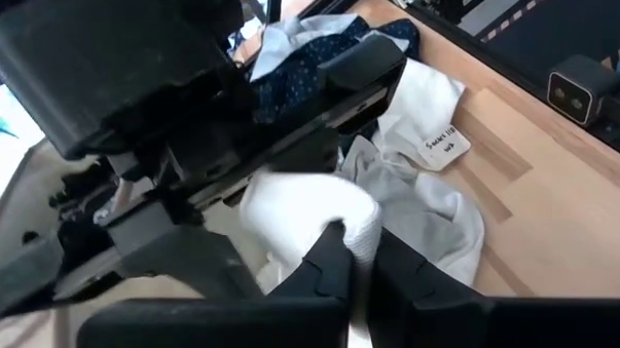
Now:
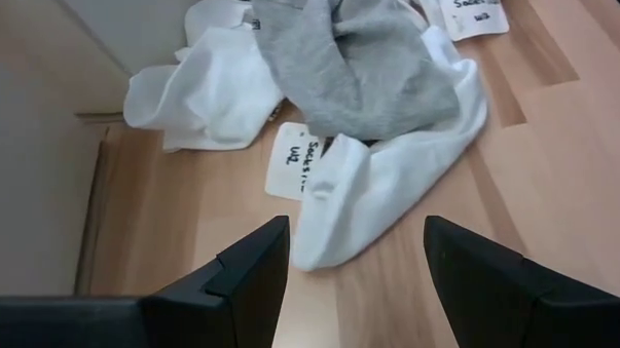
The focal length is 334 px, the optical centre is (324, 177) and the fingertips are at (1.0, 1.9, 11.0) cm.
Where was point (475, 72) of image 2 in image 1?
[463, 200]
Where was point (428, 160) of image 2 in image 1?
[460, 275]
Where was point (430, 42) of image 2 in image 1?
[423, 191]
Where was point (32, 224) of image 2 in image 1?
out of view
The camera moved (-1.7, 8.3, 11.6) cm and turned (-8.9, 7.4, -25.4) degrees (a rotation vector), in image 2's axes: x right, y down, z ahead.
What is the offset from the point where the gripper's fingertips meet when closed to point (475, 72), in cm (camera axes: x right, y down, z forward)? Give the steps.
In image 1: (463, 200)
Lens distortion: small
Without the rotation = (463, 200) rotated by (8.9, -7.4, 25.4) degrees = (404, 195)
Disparity in y = 195 - 72 = 123 px
Pixels from centre = 195 - 177 = 18 px
Depth = (focal length * move down - pixels from centre * move ahead) / disparity = (334 * 8.3 - 18 * 11.6) / 123 = (2772.2 - 208.8) / 123 = 2563.4 / 123 = 20.8 cm
Right of the camera = (x - centre x) * depth / focal length = (475 - 324) * 20.8 / 334 = 9.4 cm
Down from the camera = (y - centre y) * depth / focal length = (72 - 177) * 20.8 / 334 = -6.5 cm
Offset = (right, down, depth) - fingertips = (9.4, -6.5, 20.8) - (1.0, 1.9, 11.0) = (8.4, -8.4, 9.8) cm
Between the fingers? no
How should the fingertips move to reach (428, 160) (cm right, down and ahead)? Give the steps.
In image 1: (460, 275)
Lens distortion: small
Without the rotation = (460, 275) rotated by (8.9, -7.4, 25.4) degrees = (369, 256)
Disparity in y = 256 - 160 = 96 px
Pixels from centre = 256 - 177 = 79 px
Depth = (focal length * move down - pixels from centre * move ahead) / disparity = (334 * 8.3 - 79 * 11.6) / 96 = (2772.2 - 916.4) / 96 = 1855.8 / 96 = 19.3 cm
Right of the camera = (x - centre x) * depth / focal length = (428 - 324) * 19.3 / 334 = 6.0 cm
Down from the camera = (y - centre y) * depth / focal length = (160 - 177) * 19.3 / 334 = -1.0 cm
Offset = (right, down, depth) - fingertips = (6.0, -1.0, 19.3) - (1.0, 1.9, 11.0) = (5.0, -2.9, 8.3) cm
Between the fingers? no
